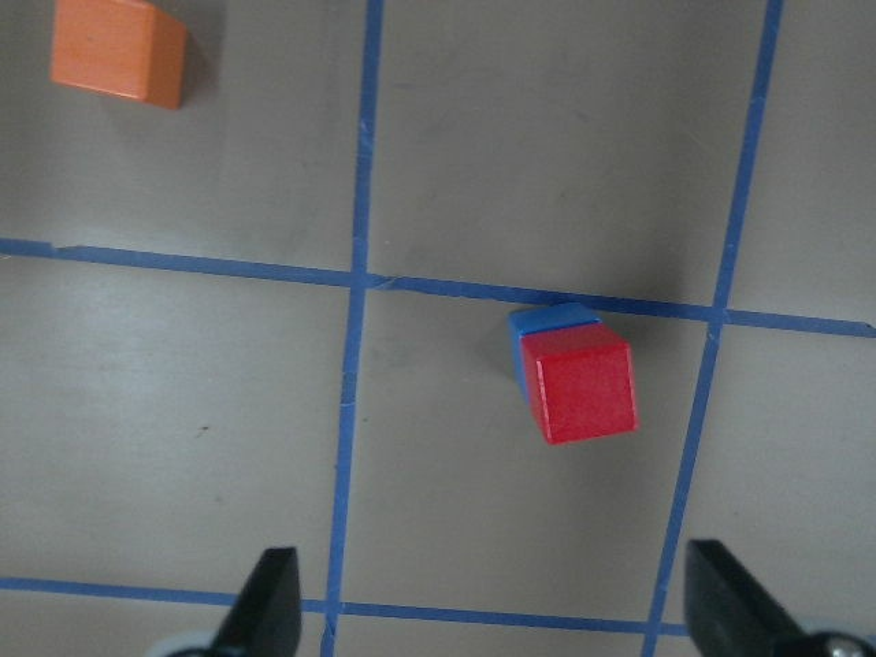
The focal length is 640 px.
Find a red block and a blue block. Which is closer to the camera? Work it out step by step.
Red block: at (579, 366), depth ≈ 32.5 cm
Blue block: at (564, 315), depth ≈ 38.4 cm
Comparison: 32.5 < 38.4
Closer to the camera: red block
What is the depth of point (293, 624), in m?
0.14
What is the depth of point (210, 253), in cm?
39.7
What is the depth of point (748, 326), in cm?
42.2
